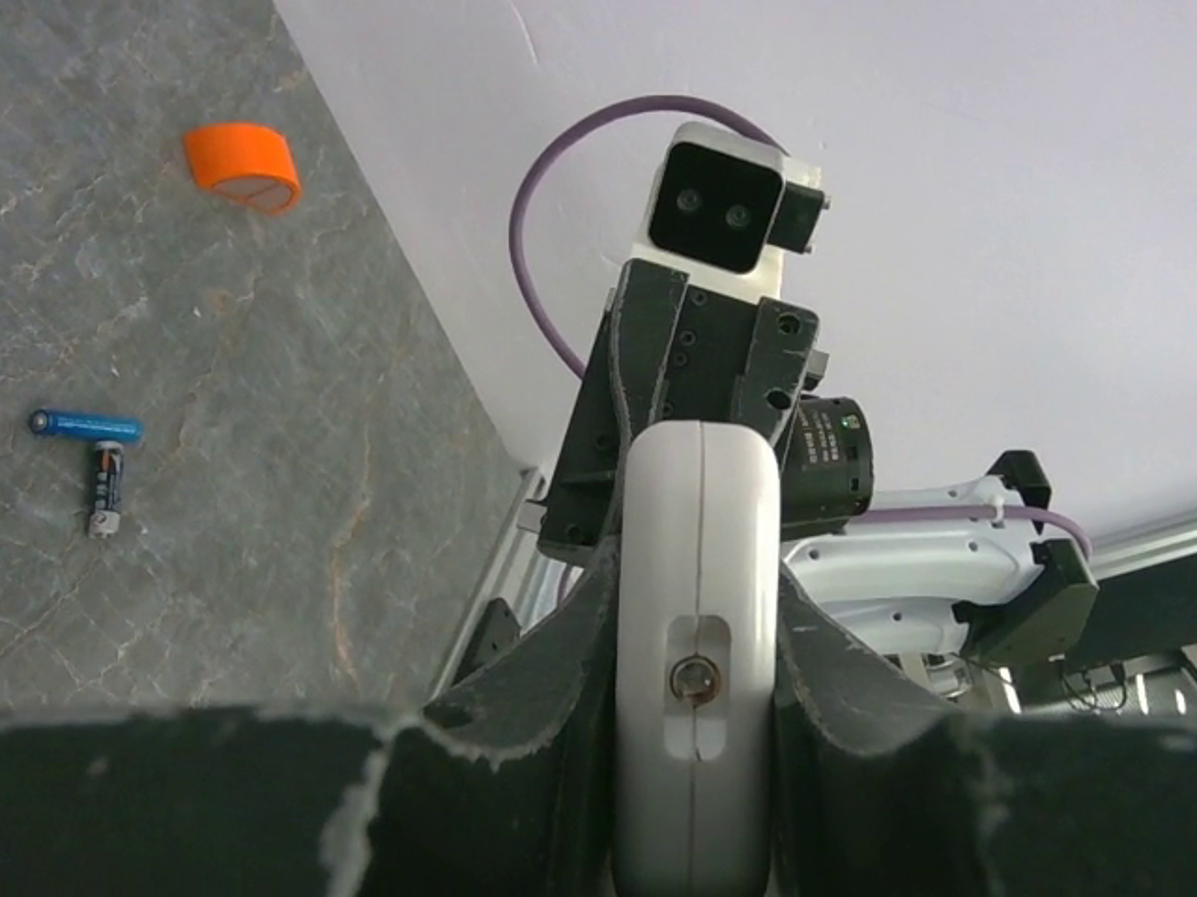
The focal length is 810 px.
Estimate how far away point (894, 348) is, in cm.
76.4
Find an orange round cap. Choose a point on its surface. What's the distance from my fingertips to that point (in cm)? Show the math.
Where the fingertips would meet: pixel (692, 552), depth ≈ 14.9 cm
Orange round cap: pixel (242, 159), depth ≈ 46.5 cm
Forward = object depth − fingertip depth = 46.5 − 14.9 = 31.6 cm
Right of the fingertips ≈ -26.6 cm
Down from the fingertips ≈ -18.8 cm
Distance = √(forward² + right² + down²) = √(31.6² + (-26.6)² + (-18.8)²) = 45.4 cm
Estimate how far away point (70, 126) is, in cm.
38.5
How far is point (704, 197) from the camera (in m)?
0.281
